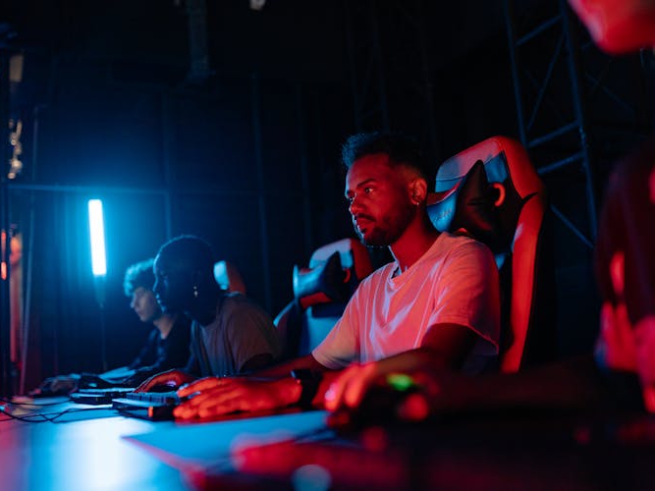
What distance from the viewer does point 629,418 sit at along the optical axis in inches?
18.9

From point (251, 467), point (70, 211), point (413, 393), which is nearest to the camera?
point (251, 467)

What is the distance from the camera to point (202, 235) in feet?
21.1

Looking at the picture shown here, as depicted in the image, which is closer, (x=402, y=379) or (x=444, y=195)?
(x=402, y=379)

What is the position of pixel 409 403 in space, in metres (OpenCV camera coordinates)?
(0.07, 0.14, 0.56)

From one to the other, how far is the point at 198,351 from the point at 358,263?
819mm

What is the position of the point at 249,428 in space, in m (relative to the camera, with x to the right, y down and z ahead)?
(-0.10, 0.24, 0.81)

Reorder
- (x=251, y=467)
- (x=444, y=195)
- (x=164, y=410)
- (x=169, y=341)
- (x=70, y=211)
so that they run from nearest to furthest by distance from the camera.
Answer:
(x=251, y=467) → (x=164, y=410) → (x=444, y=195) → (x=169, y=341) → (x=70, y=211)

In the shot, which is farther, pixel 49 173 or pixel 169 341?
pixel 49 173

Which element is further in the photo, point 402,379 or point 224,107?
point 224,107

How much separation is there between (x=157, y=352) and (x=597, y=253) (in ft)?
12.8

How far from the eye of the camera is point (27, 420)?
1436 millimetres

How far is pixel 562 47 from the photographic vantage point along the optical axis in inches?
159

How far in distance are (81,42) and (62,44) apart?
7.0 inches

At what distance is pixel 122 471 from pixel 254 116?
259 inches

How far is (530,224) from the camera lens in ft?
4.70

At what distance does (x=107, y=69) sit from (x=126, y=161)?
3.01 ft

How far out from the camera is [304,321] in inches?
113

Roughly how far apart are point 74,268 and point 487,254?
509 cm

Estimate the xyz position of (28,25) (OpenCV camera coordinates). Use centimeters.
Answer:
(-267, -197, 566)

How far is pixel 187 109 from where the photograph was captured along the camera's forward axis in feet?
21.9

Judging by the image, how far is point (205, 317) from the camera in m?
2.60

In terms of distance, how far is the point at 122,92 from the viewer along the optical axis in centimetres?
632
